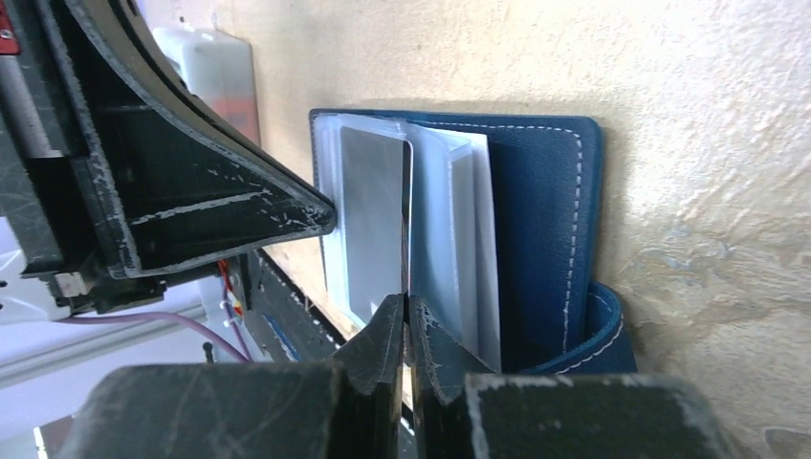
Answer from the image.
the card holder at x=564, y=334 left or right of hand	Right.
